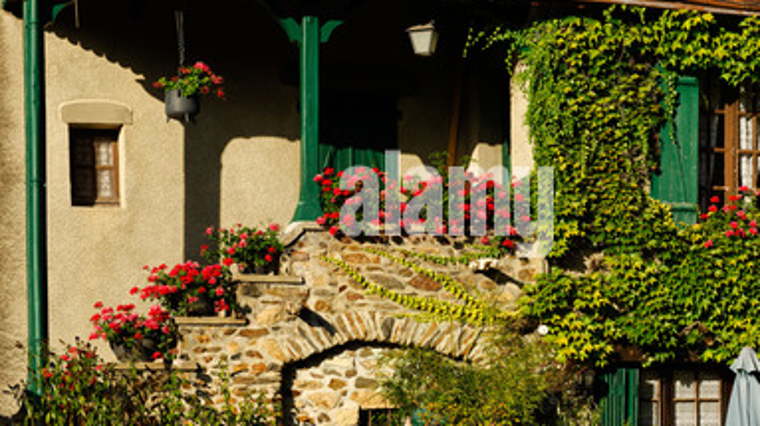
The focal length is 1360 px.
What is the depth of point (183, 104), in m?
11.891
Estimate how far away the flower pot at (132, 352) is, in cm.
1106.2
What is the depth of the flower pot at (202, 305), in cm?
1115.6
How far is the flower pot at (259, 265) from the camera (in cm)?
1129.7
